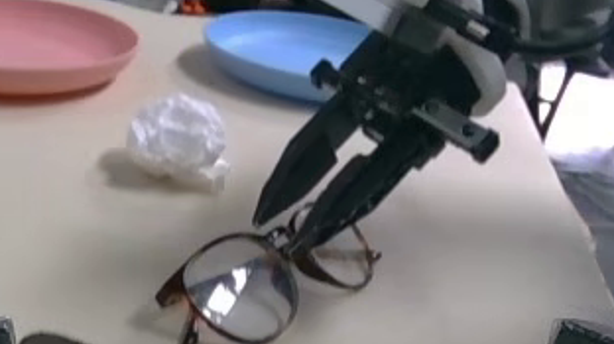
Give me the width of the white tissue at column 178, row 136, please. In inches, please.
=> 2.2 inches
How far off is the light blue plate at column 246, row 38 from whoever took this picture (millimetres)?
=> 676 millimetres
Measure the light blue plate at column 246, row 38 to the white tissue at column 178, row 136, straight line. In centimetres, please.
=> 30.1 centimetres
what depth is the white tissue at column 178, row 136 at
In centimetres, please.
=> 41.1 centimetres
